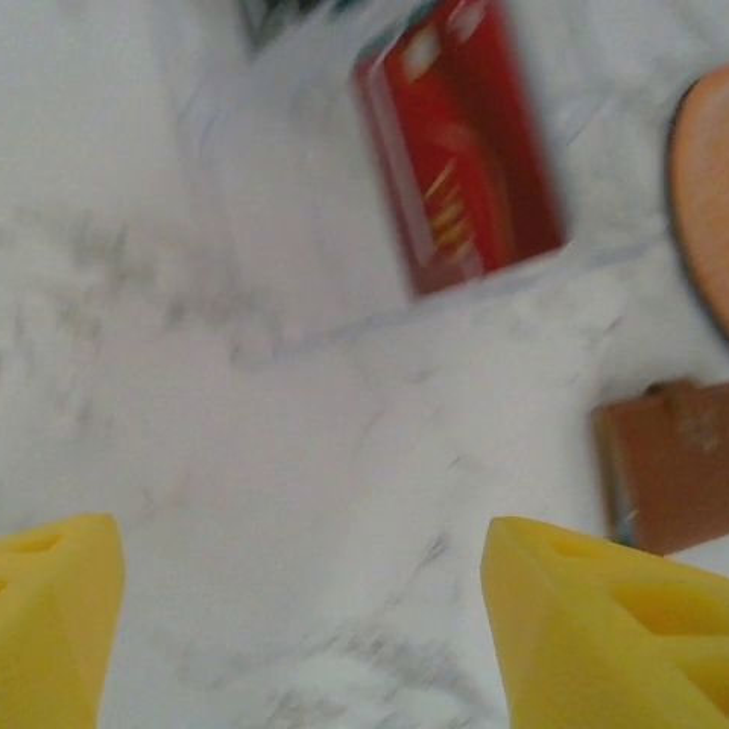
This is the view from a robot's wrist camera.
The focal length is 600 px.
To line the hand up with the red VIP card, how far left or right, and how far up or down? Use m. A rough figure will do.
Right 0.05 metres, up 0.03 metres.
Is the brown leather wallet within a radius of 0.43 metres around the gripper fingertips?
Yes.
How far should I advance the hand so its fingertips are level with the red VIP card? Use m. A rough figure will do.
About 0.12 metres.
